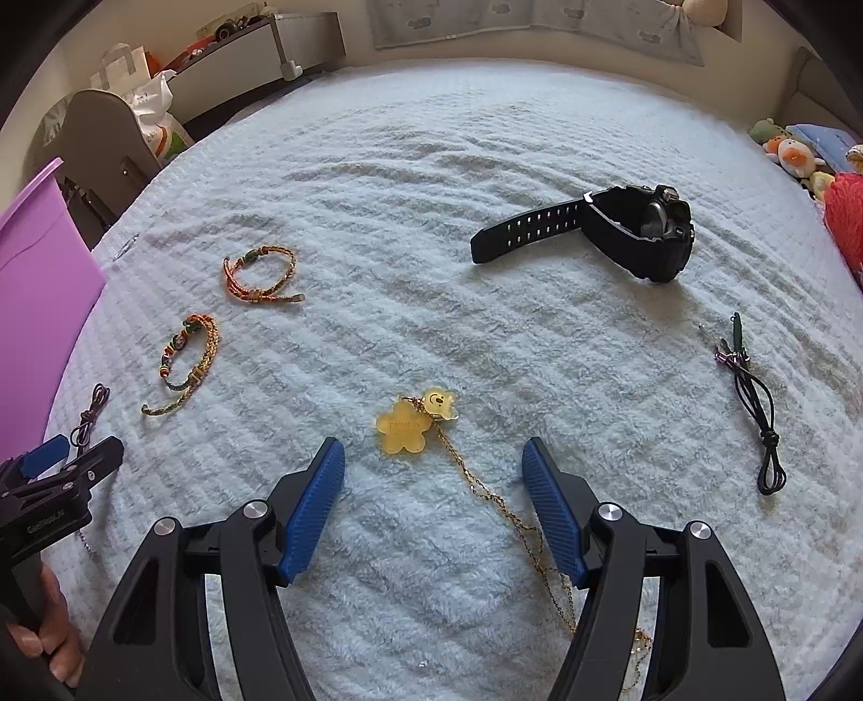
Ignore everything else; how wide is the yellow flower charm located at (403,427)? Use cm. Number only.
2.1
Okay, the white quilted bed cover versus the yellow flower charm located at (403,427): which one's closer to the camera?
yellow flower charm
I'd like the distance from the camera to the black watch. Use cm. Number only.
16.9
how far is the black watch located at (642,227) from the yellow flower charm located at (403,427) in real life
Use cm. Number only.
19.1
